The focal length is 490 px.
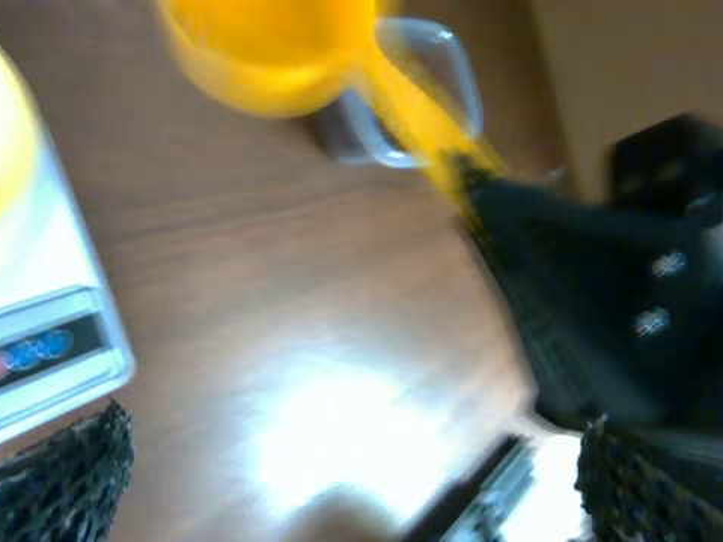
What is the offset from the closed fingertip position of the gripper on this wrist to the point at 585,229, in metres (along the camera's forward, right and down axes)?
(0.054, 0.069, -0.047)

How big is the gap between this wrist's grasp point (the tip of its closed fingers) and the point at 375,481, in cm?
36.7

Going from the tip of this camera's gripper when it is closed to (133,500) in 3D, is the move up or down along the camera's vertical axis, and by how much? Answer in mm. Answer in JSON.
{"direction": "down", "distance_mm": 107}

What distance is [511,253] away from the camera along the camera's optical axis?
0.145m

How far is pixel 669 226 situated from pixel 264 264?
0.931 feet

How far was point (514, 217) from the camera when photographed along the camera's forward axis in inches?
5.69

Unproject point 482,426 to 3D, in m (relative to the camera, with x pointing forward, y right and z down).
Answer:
(0.543, 0.135, 0.174)

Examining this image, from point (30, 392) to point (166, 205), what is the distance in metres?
0.138

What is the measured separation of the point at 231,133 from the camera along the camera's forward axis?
37.0cm

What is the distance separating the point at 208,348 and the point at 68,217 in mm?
122

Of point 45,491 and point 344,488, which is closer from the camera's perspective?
point 45,491

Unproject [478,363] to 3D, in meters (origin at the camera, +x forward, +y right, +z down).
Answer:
(0.549, 0.131, 0.104)

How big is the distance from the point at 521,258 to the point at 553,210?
1.8 cm

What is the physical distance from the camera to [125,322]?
305mm

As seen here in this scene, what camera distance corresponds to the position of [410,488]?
18.00 inches

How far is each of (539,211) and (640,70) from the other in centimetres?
69.5

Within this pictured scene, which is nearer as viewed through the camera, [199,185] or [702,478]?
[702,478]

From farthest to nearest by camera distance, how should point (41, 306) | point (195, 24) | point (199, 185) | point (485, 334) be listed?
1. point (485, 334)
2. point (199, 185)
3. point (41, 306)
4. point (195, 24)

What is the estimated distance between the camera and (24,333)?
0.252 meters

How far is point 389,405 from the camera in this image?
0.450 m

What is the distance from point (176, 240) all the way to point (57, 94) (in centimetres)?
11.1

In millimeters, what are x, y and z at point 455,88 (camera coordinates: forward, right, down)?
(471, 91, -177)

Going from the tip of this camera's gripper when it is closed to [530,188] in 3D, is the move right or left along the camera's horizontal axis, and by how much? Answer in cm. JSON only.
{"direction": "right", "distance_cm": 5.1}

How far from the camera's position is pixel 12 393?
249 mm

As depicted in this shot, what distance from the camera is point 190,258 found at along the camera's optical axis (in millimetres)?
338

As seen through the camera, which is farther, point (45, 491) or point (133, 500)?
point (133, 500)

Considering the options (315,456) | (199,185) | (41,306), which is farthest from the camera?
(315,456)
